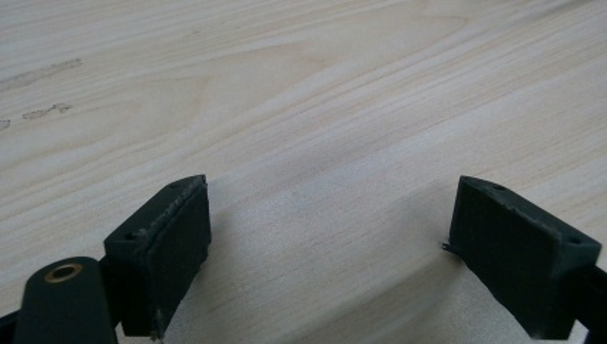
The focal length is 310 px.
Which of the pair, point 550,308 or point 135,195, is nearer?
point 550,308

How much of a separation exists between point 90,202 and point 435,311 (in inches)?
5.90

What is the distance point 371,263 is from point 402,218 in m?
0.03

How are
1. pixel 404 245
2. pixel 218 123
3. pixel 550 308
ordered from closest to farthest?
pixel 550 308 < pixel 404 245 < pixel 218 123

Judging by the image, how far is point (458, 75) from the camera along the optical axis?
177 mm

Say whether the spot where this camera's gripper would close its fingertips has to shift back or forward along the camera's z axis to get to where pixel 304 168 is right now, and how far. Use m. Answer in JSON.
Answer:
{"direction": "forward", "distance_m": 0.036}

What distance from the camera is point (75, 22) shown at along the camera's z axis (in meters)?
0.20

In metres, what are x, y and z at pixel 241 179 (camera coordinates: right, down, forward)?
(-0.029, 0.004, 0.147)

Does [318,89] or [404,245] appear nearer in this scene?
[404,245]

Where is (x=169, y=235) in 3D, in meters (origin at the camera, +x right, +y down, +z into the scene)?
(-0.032, 0.015, 0.075)

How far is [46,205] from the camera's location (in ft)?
0.46

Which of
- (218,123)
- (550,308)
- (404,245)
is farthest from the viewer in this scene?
(218,123)

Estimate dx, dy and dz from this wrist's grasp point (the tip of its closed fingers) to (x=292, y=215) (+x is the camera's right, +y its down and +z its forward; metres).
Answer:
(-0.014, 0.012, 0.025)

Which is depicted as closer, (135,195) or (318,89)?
(135,195)

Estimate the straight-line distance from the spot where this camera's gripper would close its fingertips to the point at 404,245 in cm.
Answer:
4.6

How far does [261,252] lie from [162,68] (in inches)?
4.89

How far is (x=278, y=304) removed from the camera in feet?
0.40

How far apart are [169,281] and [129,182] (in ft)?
0.29

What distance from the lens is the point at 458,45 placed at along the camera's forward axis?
189mm

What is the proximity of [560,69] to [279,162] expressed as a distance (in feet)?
0.57

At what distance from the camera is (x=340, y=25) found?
197 mm

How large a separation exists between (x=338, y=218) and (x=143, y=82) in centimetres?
13.2

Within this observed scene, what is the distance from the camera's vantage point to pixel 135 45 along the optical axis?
0.618ft

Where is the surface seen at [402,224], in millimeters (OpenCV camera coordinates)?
(44, 23, 137)

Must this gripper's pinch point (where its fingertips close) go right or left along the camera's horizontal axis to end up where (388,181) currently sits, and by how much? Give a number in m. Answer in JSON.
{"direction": "right", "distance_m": 0.030}

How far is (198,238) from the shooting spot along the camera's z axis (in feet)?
0.30

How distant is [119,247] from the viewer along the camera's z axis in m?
0.06
